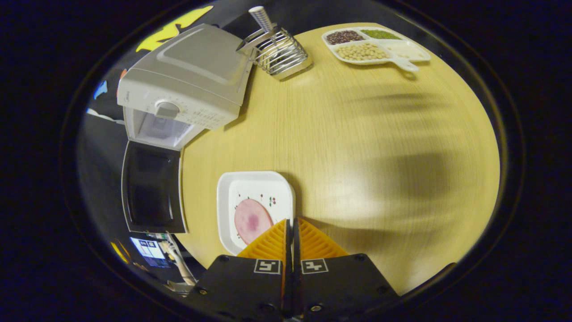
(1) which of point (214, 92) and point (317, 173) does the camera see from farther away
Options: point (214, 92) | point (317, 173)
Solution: point (214, 92)
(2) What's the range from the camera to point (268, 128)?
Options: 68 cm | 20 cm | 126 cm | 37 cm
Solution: 20 cm
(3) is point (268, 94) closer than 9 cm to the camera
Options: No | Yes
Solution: No
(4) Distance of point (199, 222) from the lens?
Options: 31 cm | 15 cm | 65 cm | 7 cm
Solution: 31 cm
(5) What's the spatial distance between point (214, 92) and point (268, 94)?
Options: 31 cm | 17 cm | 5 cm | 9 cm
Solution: 9 cm
